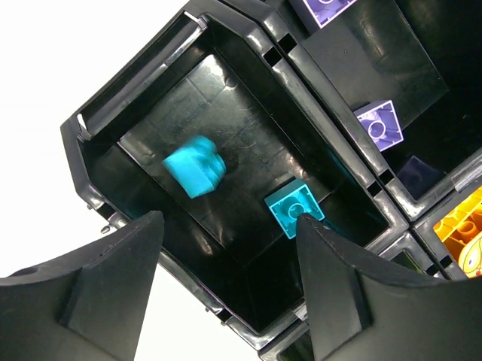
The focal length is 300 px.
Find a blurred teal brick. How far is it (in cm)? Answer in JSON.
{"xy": [194, 167], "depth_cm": 17.9}
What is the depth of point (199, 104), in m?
0.21
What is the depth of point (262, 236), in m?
0.24
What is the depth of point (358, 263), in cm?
8.3
